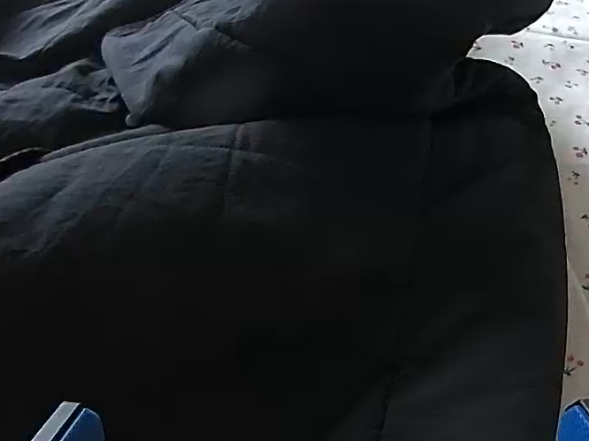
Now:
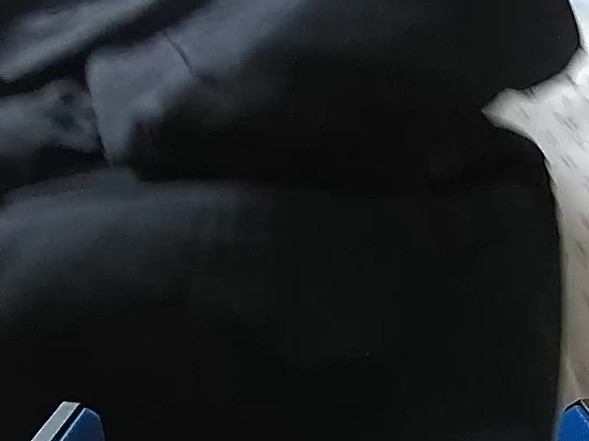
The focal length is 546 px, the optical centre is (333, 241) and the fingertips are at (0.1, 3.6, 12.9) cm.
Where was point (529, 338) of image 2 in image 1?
[532, 246]
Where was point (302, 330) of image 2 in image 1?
[322, 242]
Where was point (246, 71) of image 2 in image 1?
[253, 20]
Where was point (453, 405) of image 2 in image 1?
[468, 304]
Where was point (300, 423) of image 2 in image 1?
[327, 324]
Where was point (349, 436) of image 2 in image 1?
[374, 334]
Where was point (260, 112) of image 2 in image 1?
[270, 57]
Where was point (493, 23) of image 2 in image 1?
out of view
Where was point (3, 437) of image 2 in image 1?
[44, 376]
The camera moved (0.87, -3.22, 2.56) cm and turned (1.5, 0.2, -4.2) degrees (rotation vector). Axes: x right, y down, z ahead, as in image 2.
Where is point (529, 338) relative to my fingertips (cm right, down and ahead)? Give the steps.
Match in image 1: (532, 246)
Lens distortion: too large to triangulate
Depth by eye ≈ 26.4 cm
Right of the camera ≈ 10.0 cm
Down from the camera ≈ 5.0 cm
Offset = (right, down, depth) − fingertips = (10.0, 5.0, 26.4) − (0.1, 3.6, 12.9) = (9.9, 1.4, 13.5) cm
Between the fingers? no
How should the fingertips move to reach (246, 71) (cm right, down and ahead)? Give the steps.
Match in image 1: (253, 20)
Lens distortion: too large to triangulate
Depth by eye ≈ 25.8 cm
Right of the camera ≈ -4.3 cm
Down from the camera ≈ -8.4 cm
Offset = (right, down, depth) − fingertips = (-4.3, -8.4, 25.8) − (0.1, 3.6, 12.9) = (-4.4, -12.0, 12.9) cm
Between the fingers? no
